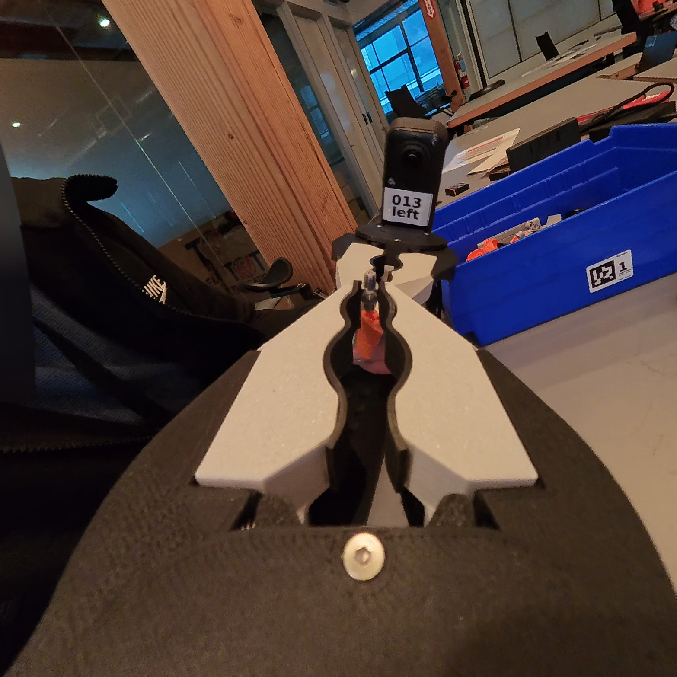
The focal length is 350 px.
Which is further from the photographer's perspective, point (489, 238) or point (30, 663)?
point (489, 238)

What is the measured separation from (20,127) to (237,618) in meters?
3.019

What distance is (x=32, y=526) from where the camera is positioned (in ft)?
0.749

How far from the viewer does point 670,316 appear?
26.7 centimetres

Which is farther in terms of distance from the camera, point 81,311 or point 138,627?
point 81,311

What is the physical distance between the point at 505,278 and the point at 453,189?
1.736 feet

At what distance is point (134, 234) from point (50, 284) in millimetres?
116

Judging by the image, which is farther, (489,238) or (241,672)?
(489,238)

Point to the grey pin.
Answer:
(369, 284)

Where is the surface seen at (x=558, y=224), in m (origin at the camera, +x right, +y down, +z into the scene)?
(0.188, -0.098, 0.271)

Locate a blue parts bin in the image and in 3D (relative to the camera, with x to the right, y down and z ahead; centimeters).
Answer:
[605,226], at (23.1, -9.8, 27.2)

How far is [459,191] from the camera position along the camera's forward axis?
73.1 cm

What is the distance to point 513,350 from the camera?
0.329 m

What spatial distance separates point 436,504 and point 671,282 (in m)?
0.375

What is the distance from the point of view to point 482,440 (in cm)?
7.0

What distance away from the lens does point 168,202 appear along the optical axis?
2.766m

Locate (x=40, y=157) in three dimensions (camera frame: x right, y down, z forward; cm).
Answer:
(-174.4, -109.7, 217.9)

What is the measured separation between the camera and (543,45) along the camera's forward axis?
3.481 metres

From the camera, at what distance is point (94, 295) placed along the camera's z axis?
30.2 cm
